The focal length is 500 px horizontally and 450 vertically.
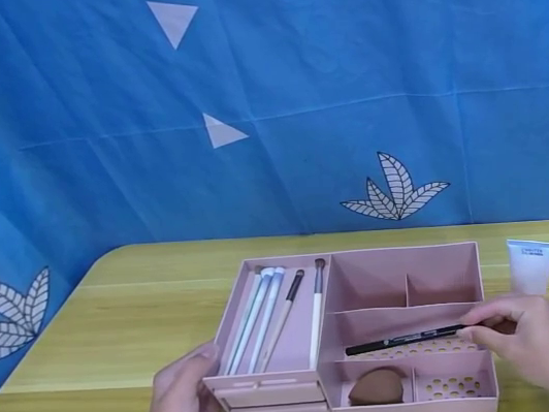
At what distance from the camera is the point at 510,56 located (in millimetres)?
515

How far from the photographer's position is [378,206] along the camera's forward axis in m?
0.697

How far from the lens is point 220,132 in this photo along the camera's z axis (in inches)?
25.78

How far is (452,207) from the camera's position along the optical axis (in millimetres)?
677

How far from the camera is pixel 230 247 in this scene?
0.778 meters

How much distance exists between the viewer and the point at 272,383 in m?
0.454

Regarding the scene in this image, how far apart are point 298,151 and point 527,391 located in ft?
1.349

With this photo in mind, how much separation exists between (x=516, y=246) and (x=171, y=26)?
1.471ft

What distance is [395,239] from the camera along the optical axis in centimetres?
72.7

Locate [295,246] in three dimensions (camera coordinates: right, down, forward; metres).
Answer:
(0.030, 0.066, 0.750)

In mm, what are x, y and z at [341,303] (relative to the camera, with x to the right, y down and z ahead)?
(78, 128, 597)

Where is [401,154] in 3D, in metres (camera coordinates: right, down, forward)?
(0.163, -0.076, 0.641)

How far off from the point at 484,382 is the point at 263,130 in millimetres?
413

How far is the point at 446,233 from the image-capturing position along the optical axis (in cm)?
69.3

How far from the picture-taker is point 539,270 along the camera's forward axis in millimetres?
474

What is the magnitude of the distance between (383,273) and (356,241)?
18.2cm

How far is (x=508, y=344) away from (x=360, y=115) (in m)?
0.351
